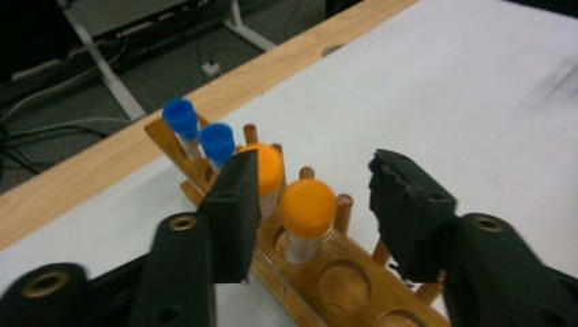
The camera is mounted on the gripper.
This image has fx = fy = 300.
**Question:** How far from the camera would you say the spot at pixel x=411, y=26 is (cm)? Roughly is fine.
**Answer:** Approx. 43 centimetres

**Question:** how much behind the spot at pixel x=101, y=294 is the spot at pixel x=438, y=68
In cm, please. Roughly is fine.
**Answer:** Approx. 30 centimetres

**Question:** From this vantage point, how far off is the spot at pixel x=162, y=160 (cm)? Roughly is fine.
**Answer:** Approx. 30 centimetres

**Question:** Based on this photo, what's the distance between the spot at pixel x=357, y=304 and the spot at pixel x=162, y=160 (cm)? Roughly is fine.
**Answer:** Approx. 24 centimetres

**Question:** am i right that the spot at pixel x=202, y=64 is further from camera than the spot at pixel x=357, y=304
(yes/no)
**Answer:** Yes

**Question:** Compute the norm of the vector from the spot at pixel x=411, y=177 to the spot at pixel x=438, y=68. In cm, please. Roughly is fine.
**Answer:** Approx. 34 centimetres

